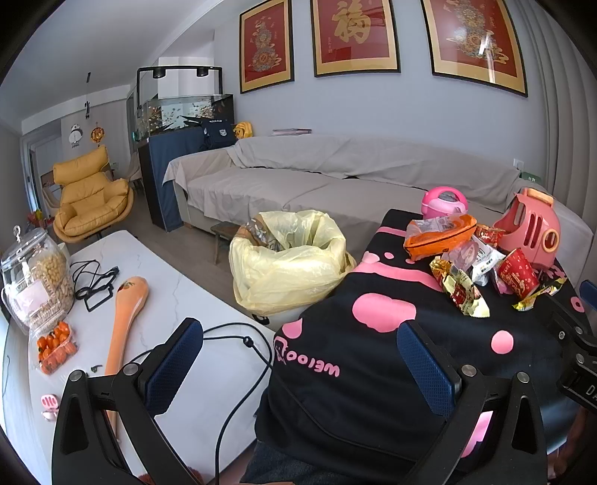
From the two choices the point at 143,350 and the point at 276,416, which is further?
the point at 143,350

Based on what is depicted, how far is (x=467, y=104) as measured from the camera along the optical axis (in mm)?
914

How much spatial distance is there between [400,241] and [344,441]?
414 millimetres

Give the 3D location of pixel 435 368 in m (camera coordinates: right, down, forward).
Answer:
(0.049, 0.042, 0.065)

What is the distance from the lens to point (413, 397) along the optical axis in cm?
18.1

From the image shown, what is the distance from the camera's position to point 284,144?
1637 millimetres

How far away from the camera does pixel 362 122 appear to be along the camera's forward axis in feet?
4.668

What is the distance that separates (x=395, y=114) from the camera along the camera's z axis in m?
1.253

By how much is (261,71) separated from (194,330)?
235.5cm

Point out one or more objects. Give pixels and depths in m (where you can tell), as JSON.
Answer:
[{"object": "snack jar", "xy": [36, 276]}, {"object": "white marble table", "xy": [179, 299], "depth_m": 0.487}, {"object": "orange spoon", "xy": [125, 317], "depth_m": 0.375}, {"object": "grey covered sofa", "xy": [336, 175]}, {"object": "yellow bag", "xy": [287, 261], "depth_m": 0.383}]

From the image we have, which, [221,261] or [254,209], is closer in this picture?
[254,209]

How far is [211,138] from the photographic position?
5.755ft

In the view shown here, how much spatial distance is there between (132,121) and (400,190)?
5.169 m

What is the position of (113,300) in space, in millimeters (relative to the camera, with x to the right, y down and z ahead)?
(-505, 131, 465)

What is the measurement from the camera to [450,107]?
99.9cm

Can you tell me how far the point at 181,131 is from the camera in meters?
1.629

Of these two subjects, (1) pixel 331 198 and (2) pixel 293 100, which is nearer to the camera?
(1) pixel 331 198

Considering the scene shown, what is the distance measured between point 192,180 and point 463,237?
1.775 meters
